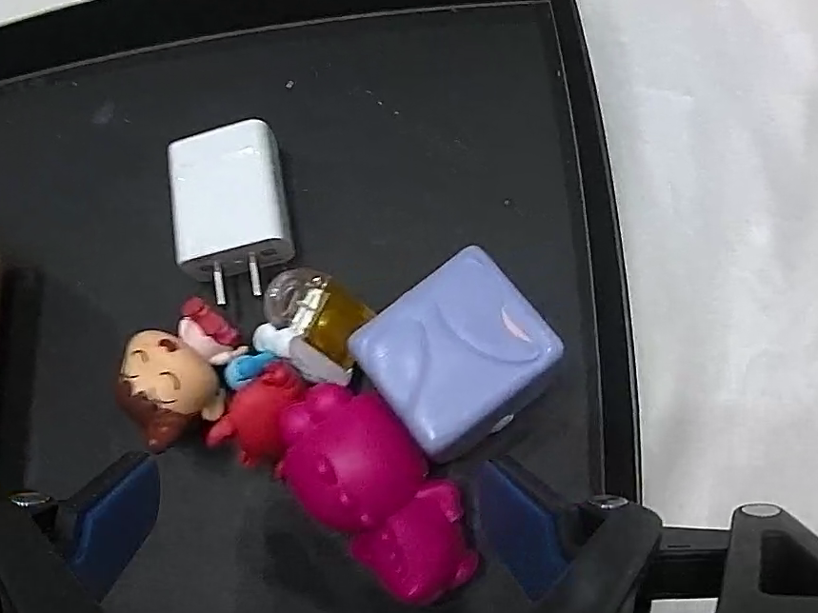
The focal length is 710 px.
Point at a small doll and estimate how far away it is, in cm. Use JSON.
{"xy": [175, 384], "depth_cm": 20.3}
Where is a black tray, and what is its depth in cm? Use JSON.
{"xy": [592, 125], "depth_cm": 20.0}
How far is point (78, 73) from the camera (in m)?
0.293
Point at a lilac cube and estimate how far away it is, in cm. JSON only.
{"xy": [459, 367], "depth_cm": 17.0}
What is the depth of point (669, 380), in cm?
19.4
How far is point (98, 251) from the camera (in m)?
0.260
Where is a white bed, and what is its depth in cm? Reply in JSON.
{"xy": [726, 49], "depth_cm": 21.7}
